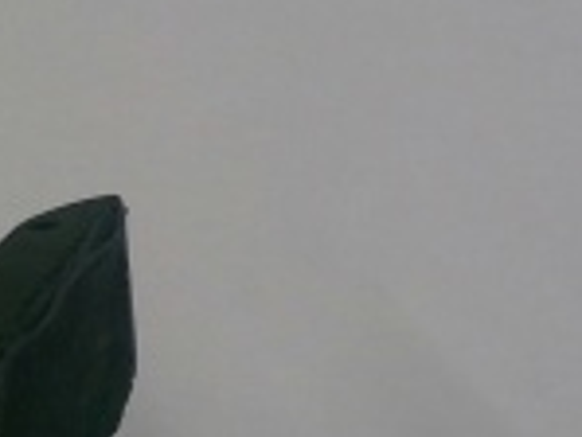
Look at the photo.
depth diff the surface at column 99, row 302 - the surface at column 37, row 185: -11.2 cm
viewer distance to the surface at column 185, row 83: 23.9 cm
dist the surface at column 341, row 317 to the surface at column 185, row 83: 8.5 cm
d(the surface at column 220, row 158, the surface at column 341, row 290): 4.9 cm
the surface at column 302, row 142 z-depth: 23.5 cm
